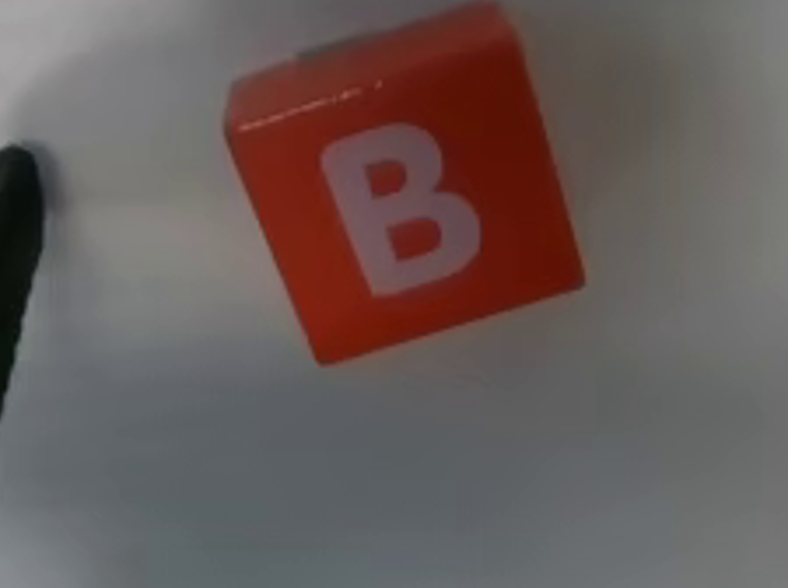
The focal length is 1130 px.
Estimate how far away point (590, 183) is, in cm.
13.0
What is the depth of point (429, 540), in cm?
15.0
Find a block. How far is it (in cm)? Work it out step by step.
Position in the image: (390, 148)
Edge pixels: (358, 41), (446, 325)
Span in the image = sqrt((446 - 358)^2 + (325 - 41)^2) = 297 px
True span: about 3.1 cm
Distance from the camera = focal length * true span / span in the image = 1130 * 3.1 / 297 = 11.8 cm
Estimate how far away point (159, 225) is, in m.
0.130
